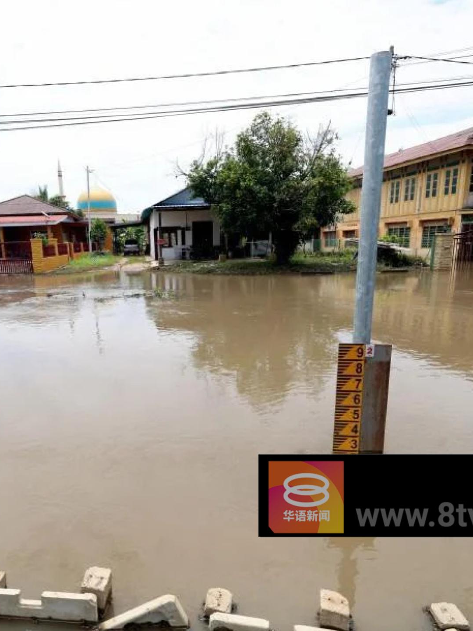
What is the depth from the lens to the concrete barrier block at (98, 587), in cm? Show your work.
Edge pixels: (100, 566), (100, 611)
Actual size parallel to the image plane: about 26.1 cm
Size in pixels = 611 - 566 = 45 px
Focal length: about 440 px
Depth = focal length * actual size / size in pixels = 440 * 26.1 / 45 = 255.2 cm
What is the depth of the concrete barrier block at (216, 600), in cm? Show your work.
Edge pixels: (202, 605), (234, 605)
Actual size parallel to the image plane: about 18.2 cm
Size in pixels = 234 - 202 = 32 px
Depth = focal length * actual size / size in pixels = 440 * 18.2 / 32 = 250.2 cm
